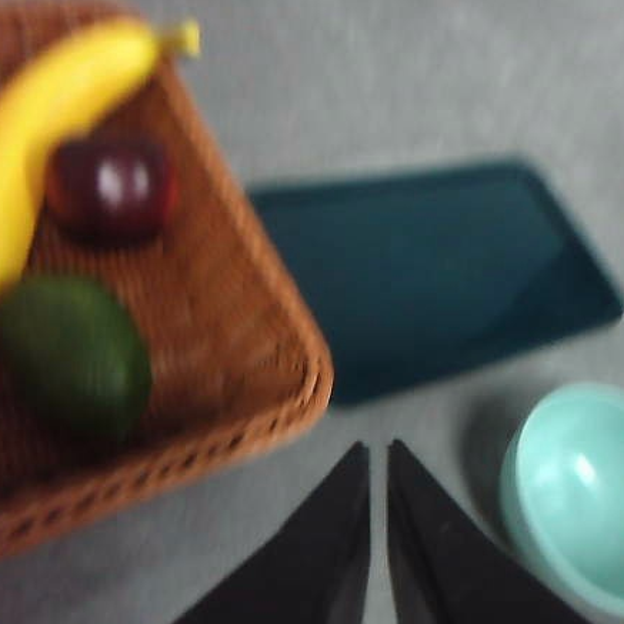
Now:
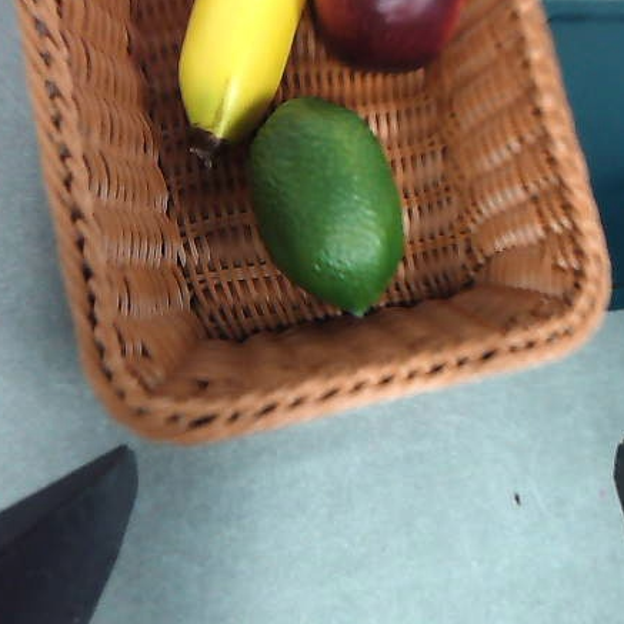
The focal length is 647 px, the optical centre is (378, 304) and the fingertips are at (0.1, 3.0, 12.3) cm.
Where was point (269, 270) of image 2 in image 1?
[27, 426]
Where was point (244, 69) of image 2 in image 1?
out of view
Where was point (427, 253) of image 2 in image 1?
[188, 383]
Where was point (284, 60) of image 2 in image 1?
[26, 249]
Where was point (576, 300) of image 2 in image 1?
[305, 383]
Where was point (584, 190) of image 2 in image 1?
[296, 307]
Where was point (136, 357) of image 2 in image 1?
out of view
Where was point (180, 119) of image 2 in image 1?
out of view
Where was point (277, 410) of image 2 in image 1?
[32, 528]
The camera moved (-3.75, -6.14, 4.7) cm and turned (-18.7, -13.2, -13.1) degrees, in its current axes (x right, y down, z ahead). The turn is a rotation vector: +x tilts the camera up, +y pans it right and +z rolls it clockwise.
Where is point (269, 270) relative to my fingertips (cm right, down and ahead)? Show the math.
Match in image 1: (27, 426)
Lens distortion: small
Corrected for the turn = (27, 426) rotated by (18.7, 13.2, 13.1) degrees = (205, 152)
Disparity in y = 152 - 270 = -118 px
Pixels from centre = 152 - 304 = -152 px
Depth = (focal length · move down - pixels from centre · move ahead) / disparity = (647 · (-6.14) - (-152) · 4.7) / (-118) = (-3972.58 - (-714.4)) / (-118) = -3258.18 / (-118) = 27.6 cm
Right of the camera = (x - centre x) · depth / focal length = (269 - 378) · 27.6 / 647 = -4.6 cm
Down from the camera = (y - centre y) · depth / focal length = (270 - 304) · 27.6 / 647 = -1.5 cm
Offset = (right, down, depth) - fingertips = (-4.6, -1.5, 27.6) - (0.1, 3.0, 12.3) = (-4.7, -4.5, 15.3) cm
Would closing now pinch that exact spot? no
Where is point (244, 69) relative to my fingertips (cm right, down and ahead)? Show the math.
Match in image 1: out of view, so can't triangulate
Estimated depth ≈ 26.0 cm
Right of the camera = (x - centre x) · depth / focal length = (244 - 378) · 26.0 / 647 = -5.4 cm
Down from the camera = (y - centre y) · depth / focal length = (69 - 304) · 26.0 / 647 = -9.4 cm
Offset = (right, down, depth) - fingertips = (-5.4, -9.4, 26.0) - (0.1, 3.0, 12.3) = (-5.5, -12.4, 13.7) cm
Would closing now pinch that exact spot? no
